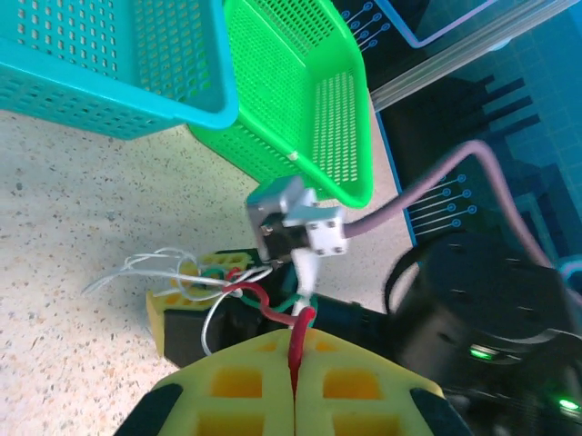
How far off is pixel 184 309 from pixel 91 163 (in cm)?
16.3

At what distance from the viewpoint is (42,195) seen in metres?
0.252

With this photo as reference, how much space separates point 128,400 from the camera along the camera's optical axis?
9.93 inches

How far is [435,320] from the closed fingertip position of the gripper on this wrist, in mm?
82

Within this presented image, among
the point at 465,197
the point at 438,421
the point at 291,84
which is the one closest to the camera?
the point at 438,421

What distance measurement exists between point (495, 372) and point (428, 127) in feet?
2.550

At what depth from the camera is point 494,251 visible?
16.8cm

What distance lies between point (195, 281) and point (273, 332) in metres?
0.148

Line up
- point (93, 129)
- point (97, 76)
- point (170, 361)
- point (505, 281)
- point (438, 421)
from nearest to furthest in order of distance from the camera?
point (438, 421) < point (505, 281) < point (97, 76) < point (170, 361) < point (93, 129)

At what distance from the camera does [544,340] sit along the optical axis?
139 mm

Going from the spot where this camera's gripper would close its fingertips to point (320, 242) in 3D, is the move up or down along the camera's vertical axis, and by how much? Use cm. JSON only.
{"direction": "up", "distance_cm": 2.2}

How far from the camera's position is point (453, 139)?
798 millimetres

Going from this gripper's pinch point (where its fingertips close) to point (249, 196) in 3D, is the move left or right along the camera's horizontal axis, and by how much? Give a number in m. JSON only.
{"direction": "left", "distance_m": 0.023}

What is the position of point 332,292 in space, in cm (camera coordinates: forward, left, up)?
(48.8, -5.7, -10.3)

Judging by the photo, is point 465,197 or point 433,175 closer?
point 433,175

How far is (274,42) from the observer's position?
580 millimetres

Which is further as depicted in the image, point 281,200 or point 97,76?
point 97,76

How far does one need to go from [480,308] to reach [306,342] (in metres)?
0.099

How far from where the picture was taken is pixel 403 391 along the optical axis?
0.202ft

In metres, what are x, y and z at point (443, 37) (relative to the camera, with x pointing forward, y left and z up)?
(0.760, -0.330, 0.390)

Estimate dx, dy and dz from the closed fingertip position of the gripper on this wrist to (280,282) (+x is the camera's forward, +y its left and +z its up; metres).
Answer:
(0.126, 0.008, -0.006)

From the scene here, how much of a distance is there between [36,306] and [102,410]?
0.083 m

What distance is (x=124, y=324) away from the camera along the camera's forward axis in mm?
267

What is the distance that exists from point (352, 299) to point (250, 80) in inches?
13.63

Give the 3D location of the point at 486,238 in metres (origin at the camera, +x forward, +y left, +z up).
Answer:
(0.174, -0.097, -0.010)

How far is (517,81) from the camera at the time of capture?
2.376 feet
